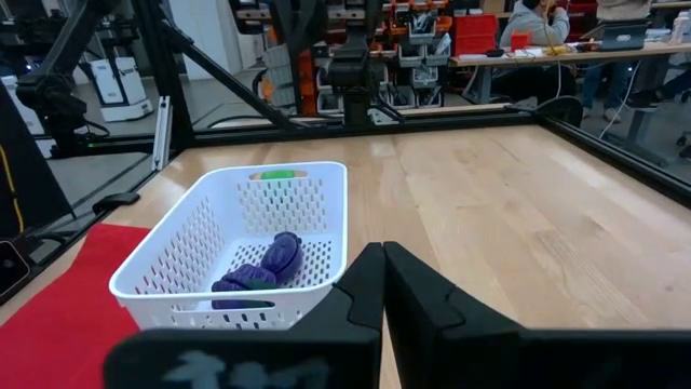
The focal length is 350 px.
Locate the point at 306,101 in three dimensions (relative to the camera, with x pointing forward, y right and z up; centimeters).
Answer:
(223.4, -26.6, 59.5)

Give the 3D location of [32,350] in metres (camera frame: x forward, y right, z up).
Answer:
(0.254, -0.229, -0.113)

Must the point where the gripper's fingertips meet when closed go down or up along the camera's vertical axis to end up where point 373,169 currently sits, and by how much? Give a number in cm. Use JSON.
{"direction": "up", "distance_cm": 5.8}

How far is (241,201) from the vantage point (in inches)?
14.55

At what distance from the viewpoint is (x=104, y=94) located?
319.9 centimetres

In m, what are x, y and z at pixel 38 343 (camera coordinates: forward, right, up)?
(0.260, -0.230, -0.110)

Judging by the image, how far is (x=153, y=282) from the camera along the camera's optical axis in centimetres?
24.9

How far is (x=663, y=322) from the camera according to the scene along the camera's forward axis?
25.7 centimetres

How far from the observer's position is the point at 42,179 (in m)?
1.841

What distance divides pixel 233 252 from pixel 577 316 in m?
0.311

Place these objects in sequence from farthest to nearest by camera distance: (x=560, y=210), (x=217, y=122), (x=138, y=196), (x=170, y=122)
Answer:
1. (x=217, y=122)
2. (x=170, y=122)
3. (x=138, y=196)
4. (x=560, y=210)

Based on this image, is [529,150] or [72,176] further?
[72,176]

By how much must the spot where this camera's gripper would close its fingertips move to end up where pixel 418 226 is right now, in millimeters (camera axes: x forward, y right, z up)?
(283, 67, -16)

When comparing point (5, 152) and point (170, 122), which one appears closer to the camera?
point (170, 122)

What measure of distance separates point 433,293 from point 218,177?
0.323 metres

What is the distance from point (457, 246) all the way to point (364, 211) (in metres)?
0.122

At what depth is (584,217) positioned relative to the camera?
1.252 ft

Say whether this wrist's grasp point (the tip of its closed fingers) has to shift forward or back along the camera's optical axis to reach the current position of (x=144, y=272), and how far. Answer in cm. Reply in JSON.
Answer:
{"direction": "forward", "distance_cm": 13.1}

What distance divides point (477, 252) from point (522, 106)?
47.3 cm

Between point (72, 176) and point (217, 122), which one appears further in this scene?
point (72, 176)

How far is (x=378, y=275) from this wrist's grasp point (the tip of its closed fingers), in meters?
0.029

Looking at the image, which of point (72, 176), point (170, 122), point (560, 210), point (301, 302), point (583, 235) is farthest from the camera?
point (72, 176)

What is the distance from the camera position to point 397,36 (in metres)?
1.813

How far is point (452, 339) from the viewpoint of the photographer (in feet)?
0.174

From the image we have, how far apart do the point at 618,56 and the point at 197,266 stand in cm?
218.6

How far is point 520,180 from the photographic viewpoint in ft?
1.537

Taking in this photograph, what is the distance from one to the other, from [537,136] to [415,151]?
218mm
